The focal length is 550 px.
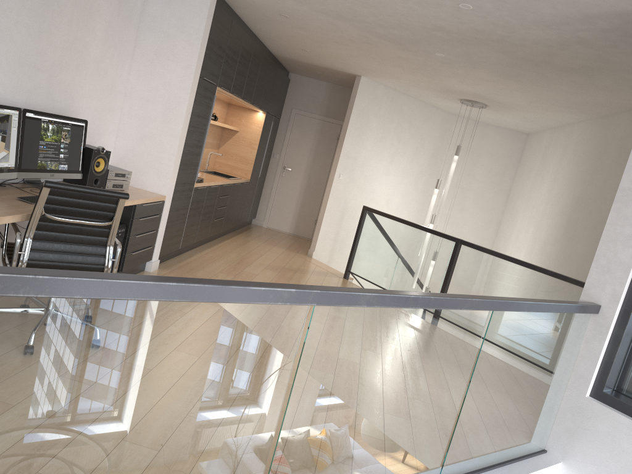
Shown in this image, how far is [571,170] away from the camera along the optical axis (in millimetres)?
6603

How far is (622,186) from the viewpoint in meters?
2.96

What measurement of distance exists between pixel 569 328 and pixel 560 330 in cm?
9

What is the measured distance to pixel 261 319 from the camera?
1.58m

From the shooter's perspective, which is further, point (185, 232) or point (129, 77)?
point (185, 232)

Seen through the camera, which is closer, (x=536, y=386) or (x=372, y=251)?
(x=536, y=386)

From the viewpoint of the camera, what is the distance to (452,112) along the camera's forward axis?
8.87 m

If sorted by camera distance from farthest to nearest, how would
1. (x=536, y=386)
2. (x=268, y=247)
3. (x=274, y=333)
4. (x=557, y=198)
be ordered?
(x=268, y=247) > (x=557, y=198) > (x=536, y=386) > (x=274, y=333)

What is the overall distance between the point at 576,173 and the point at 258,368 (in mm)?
5903

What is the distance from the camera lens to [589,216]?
18.7ft

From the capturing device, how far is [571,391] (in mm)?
3048

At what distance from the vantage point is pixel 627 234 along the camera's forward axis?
2915mm

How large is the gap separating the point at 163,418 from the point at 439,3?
11.0 ft

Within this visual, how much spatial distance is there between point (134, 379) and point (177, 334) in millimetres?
152

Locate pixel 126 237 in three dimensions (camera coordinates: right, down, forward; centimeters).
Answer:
(-158, 0, 457)

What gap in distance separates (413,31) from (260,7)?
1567mm

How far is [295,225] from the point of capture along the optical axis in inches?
382

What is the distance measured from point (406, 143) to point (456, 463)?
21.8 feet

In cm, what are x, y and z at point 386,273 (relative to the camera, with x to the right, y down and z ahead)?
(86, 45, 675)

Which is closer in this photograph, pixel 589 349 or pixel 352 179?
pixel 589 349

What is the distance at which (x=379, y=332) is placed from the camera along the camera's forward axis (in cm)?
192

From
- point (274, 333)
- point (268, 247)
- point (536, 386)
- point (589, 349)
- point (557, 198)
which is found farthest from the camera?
point (268, 247)

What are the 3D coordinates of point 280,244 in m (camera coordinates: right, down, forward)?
(-0.55, 0.12, 8.47)
